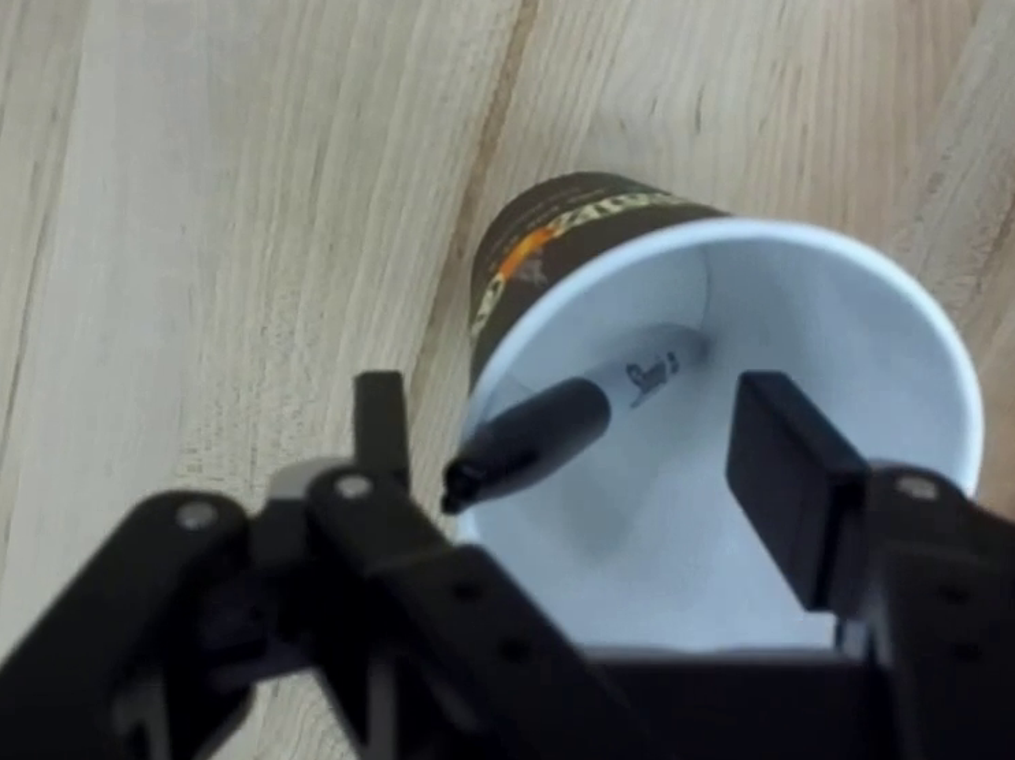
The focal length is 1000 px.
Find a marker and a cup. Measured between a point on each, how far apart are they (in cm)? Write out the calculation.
Marker: at (535, 436), depth ~ 16.4 cm
Cup: at (609, 552), depth ~ 22.0 cm
Gap in the image plane ~ 4.0 cm
Depth gap = 22.0 - 16.4 = 5.6 cm
Straight-line distance = sqrt(gap in the image plane**2 + depth gap**2) = sqrt(4.0**2 + 5.6**2) = 6.9 cm
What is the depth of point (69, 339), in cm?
26.7
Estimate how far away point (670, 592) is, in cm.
21.1
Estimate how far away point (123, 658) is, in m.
0.092
